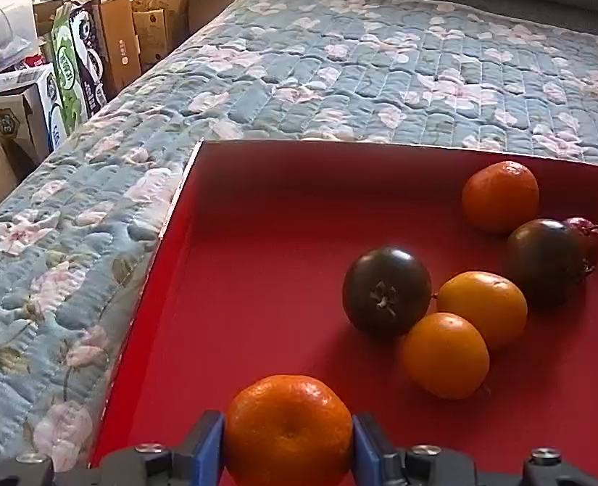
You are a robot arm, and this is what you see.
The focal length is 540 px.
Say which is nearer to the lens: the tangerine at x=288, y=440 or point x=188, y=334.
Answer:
tangerine at x=288, y=440
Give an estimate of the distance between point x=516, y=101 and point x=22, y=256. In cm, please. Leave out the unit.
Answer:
37.7
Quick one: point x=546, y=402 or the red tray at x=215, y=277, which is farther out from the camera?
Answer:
red tray at x=215, y=277
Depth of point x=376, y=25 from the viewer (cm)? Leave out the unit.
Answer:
54.3
